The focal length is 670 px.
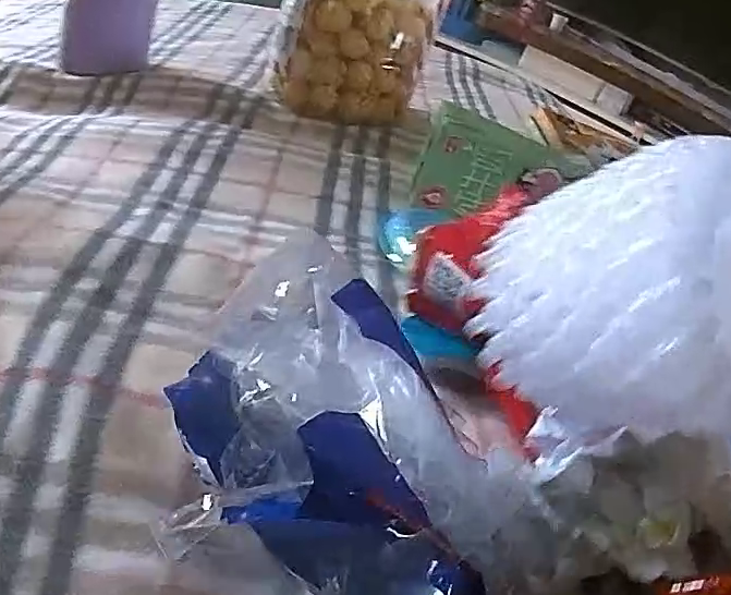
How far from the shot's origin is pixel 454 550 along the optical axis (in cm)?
11.6

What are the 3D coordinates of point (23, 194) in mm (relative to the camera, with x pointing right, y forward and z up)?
(-142, 257, 52)

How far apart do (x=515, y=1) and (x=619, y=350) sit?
195.9cm

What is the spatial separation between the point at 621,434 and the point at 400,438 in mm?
46

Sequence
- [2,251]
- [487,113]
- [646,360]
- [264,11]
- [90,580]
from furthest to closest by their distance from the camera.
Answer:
1. [264,11]
2. [487,113]
3. [2,251]
4. [90,580]
5. [646,360]

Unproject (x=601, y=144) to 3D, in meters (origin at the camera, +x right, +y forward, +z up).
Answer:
(0.152, 0.427, 0.109)

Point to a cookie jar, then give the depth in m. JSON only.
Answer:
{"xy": [365, 22], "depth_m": 0.373}

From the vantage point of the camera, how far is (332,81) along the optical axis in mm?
389

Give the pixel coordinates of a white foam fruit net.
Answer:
[654,305]

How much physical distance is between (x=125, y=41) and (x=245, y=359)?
33.4 centimetres

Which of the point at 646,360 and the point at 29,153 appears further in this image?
the point at 29,153

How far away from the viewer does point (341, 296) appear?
14.5 centimetres

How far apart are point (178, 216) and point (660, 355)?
0.205 metres

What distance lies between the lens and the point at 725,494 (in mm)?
130

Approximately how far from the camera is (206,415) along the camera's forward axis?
0.466 feet

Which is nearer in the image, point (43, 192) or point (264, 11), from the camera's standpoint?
point (43, 192)

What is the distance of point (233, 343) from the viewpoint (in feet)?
0.493

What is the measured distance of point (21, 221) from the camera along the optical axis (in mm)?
237

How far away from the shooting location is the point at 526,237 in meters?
0.137
